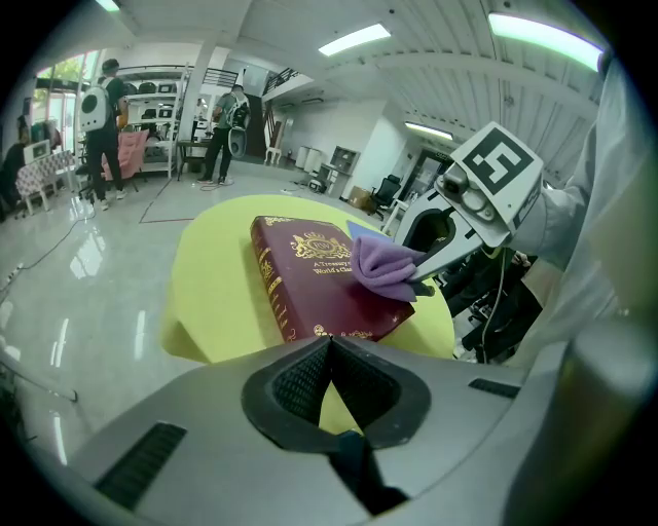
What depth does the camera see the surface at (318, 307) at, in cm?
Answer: 13.7cm
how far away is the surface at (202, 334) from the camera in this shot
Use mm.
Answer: 115mm
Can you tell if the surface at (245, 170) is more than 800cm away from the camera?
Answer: nope
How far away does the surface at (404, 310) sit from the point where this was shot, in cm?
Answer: 17.6cm
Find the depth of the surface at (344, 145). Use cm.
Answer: 385.5cm
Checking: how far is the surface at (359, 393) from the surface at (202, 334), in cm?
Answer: 14.3cm
